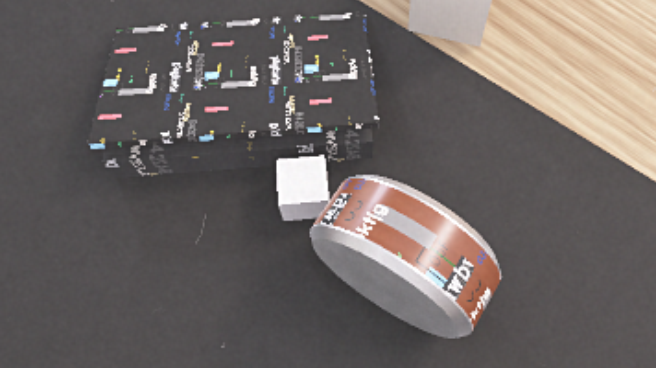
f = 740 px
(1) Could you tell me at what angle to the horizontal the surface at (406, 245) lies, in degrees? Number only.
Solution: 4
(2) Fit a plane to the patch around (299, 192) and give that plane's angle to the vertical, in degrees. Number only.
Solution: 89
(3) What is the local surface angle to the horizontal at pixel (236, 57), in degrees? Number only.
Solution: 19
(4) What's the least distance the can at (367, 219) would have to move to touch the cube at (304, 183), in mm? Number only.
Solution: 10
